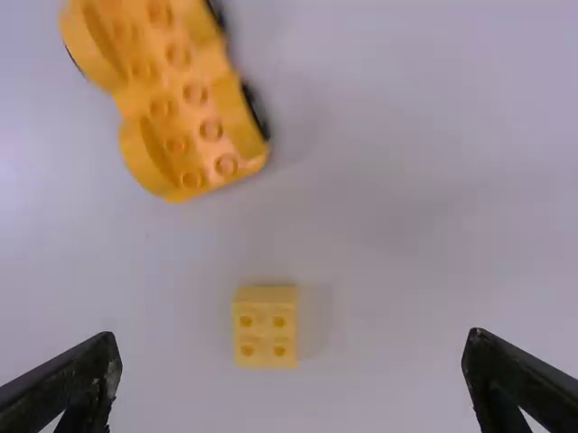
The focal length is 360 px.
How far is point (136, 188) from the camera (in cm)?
17.4
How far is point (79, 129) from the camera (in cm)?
16.7
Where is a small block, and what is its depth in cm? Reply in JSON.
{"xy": [264, 326], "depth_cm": 16.8}
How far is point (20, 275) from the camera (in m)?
0.191
